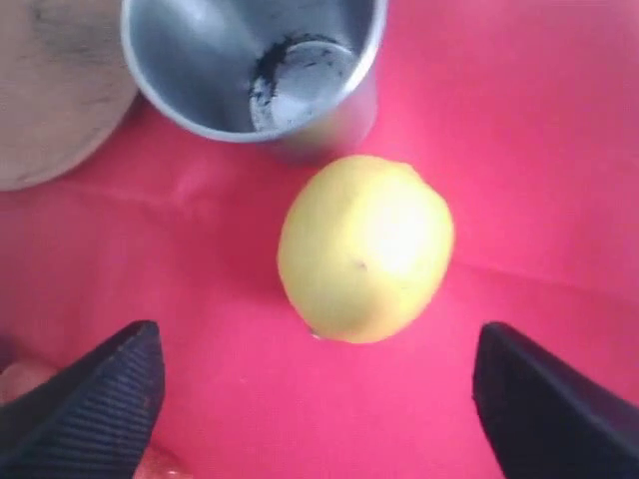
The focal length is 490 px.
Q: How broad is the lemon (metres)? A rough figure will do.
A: 0.06m
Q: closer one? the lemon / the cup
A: the lemon
